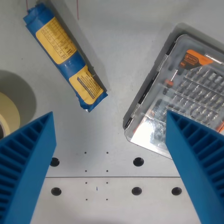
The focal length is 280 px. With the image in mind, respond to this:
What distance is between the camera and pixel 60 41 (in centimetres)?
36.0

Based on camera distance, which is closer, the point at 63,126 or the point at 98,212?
the point at 63,126

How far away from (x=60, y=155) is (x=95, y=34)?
20.2cm

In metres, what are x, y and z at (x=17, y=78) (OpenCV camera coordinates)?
(-0.137, -0.047, 0.410)

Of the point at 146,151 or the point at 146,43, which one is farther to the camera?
the point at 146,151

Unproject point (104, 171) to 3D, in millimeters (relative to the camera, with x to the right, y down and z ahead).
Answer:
(-13, 101, 477)

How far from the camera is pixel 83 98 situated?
39.4cm

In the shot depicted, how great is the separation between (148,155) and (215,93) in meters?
0.145

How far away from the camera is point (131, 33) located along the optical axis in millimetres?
387

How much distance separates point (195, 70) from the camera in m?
0.387

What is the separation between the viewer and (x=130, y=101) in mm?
427

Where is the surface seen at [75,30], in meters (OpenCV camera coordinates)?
(-0.049, -0.111, 0.384)

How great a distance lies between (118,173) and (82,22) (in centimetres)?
25.2

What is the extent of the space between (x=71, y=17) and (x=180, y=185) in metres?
0.325

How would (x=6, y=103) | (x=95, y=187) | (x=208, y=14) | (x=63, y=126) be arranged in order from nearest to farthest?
1. (x=208, y=14)
2. (x=6, y=103)
3. (x=63, y=126)
4. (x=95, y=187)

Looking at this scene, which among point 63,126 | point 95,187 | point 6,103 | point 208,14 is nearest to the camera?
point 208,14

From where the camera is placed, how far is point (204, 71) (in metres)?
0.388

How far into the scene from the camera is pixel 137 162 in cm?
47.1

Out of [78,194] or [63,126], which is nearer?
[63,126]

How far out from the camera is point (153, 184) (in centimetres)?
48.9

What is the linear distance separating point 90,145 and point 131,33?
0.186m

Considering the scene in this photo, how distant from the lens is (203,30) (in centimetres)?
38.6

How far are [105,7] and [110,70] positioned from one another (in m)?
0.084
